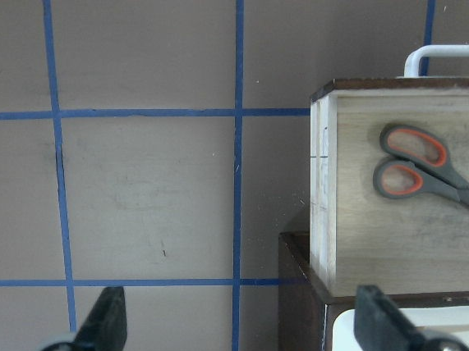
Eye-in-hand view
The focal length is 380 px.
State the gripper-frame displacement from the fingertips to the white bar handle. A rough figure will do. Move the gripper 19 cm right, 13 cm up and 23 cm forward.
